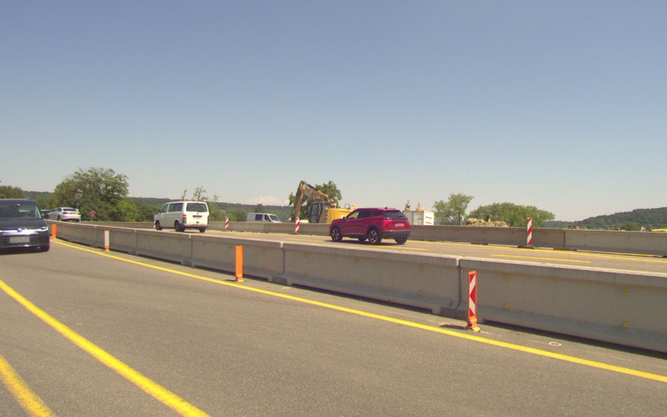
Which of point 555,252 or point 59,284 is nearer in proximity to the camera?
point 59,284

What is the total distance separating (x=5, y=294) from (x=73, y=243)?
13.9 meters

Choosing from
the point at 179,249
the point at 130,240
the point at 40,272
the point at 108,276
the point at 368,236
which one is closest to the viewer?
the point at 108,276

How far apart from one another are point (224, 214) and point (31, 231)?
76.2ft

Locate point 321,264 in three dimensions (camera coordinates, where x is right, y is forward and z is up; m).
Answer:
(-0.21, 8.40, -0.95)

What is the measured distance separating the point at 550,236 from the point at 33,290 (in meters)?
16.6

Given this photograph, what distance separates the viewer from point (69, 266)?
1261 centimetres

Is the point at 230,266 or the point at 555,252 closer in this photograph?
the point at 230,266

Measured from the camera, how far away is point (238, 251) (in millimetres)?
9585

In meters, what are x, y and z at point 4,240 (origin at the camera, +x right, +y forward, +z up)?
(-11.37, 16.95, -1.09)

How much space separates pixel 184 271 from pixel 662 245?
48.0 feet

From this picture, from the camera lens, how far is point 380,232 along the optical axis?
19.3 metres

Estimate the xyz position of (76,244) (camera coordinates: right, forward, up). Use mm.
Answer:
(-10749, 20432, -1469)

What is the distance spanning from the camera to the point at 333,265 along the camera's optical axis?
26.7 feet

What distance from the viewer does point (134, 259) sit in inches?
564

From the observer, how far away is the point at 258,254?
9904 millimetres

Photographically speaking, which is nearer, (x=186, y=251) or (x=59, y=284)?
(x=59, y=284)

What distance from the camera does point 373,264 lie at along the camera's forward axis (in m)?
7.47

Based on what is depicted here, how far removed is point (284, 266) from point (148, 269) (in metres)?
4.23

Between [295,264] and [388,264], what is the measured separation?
2.37 metres

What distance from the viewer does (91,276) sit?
10.5 m

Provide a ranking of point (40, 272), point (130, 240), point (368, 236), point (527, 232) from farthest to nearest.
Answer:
point (368, 236) → point (527, 232) → point (130, 240) → point (40, 272)

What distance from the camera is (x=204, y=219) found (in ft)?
97.8
